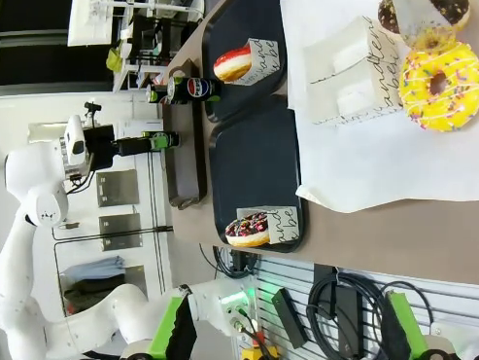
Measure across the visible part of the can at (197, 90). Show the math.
Real size ≈ 10.8 cm
Edge pixels: (168, 90), (220, 90)
Apparent size = 220 - 168 = 52 px
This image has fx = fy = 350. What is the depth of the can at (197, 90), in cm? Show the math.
Distance = focal length · real size / apparent size = 350 · 10.8 / 52 = 72.7 cm
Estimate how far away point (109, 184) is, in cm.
313.9
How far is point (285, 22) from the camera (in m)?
0.485
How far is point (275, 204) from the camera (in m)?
0.575
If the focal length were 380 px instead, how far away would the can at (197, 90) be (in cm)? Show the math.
Distance = focal length · real size / apparent size = 380 · 10.8 / 52 = 78.9 cm
